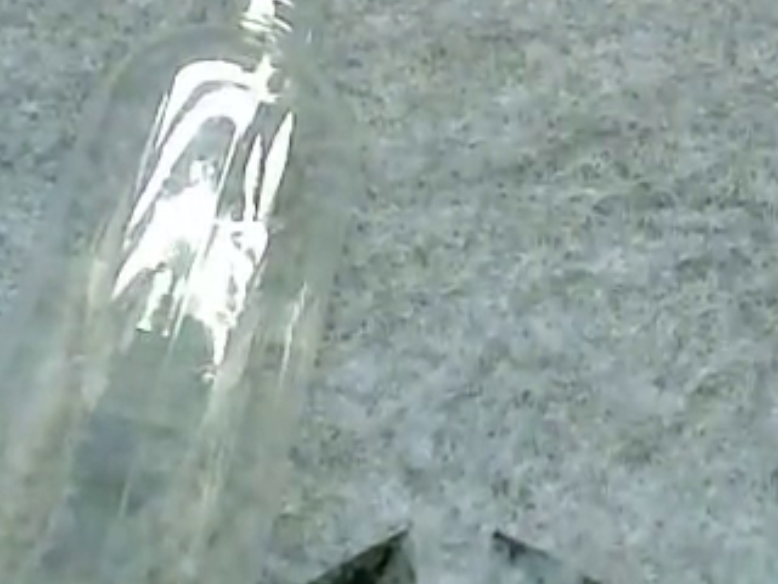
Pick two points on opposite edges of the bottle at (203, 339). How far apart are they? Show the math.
True size: about 5.0 cm
Edge pixels: (29, 273), (306, 378)
Size in the image = sqrt((306 - 29)^2 + (378 - 273)^2) = 296 px
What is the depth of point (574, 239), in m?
0.19
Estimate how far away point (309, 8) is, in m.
0.21
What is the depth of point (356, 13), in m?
0.21
